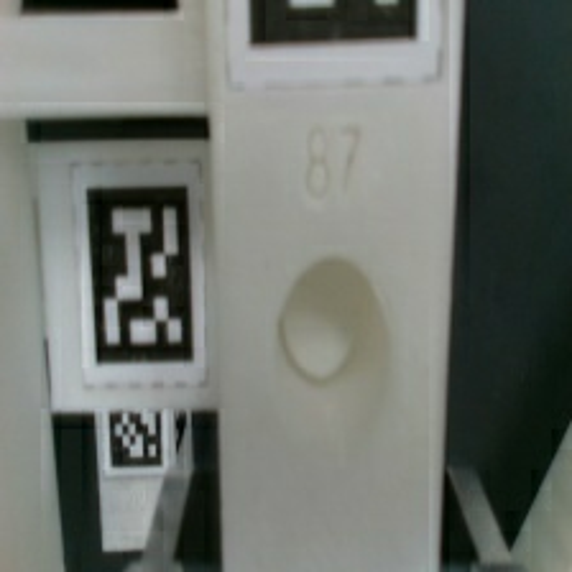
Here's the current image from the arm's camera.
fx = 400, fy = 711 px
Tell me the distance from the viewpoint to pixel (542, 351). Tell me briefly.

In camera coordinates, pixel (542, 351) has a depth of 17.5 centimeters.

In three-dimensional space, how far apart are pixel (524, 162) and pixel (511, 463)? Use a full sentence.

The vector from pixel (524, 162) to pixel (511, 463) has a length of 7.5 centimeters.

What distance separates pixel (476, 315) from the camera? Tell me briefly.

Pixel (476, 315) appears at a camera distance of 17.5 centimeters.

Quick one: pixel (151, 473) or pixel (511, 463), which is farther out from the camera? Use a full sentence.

Of the pair pixel (511, 463) and pixel (151, 473), the one farther out is pixel (511, 463).

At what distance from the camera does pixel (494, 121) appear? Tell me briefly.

Pixel (494, 121) has a depth from the camera of 16.6 centimeters.

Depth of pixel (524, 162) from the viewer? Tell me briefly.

Measured from the camera, pixel (524, 162) is 16.7 centimeters away.

